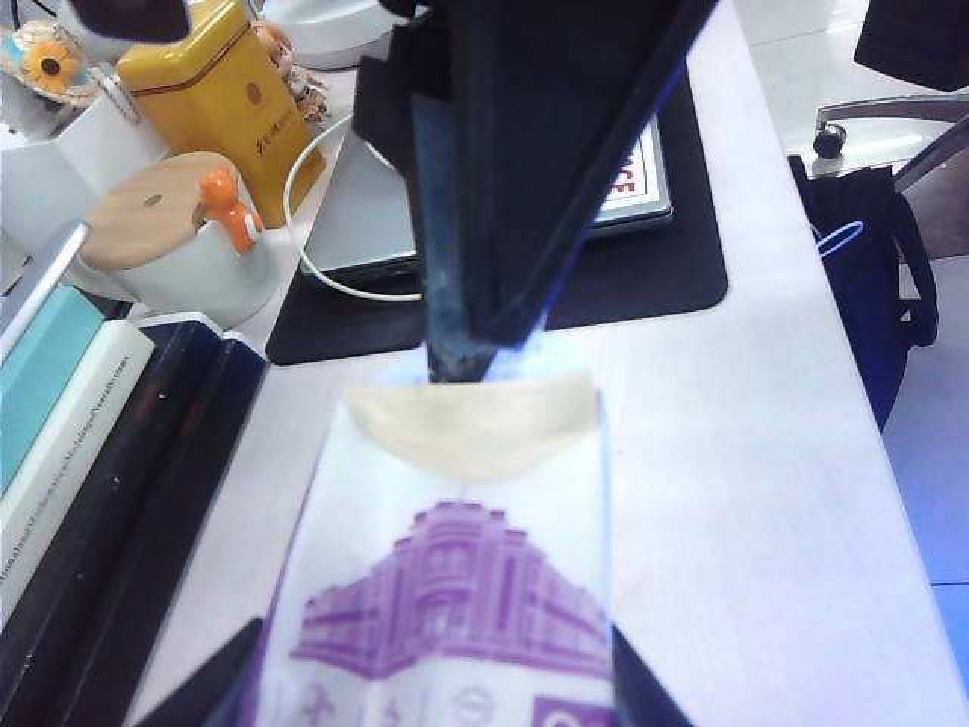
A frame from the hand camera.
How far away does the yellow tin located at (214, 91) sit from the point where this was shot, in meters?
0.44 meters or so.
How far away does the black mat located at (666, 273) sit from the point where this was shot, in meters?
0.37 meters or so.
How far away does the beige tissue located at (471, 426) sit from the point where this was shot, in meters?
0.11 meters or so.
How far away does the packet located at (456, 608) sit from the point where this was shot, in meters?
0.09 meters or so.
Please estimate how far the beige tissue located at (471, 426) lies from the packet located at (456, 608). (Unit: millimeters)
My estimate is 32 millimeters.
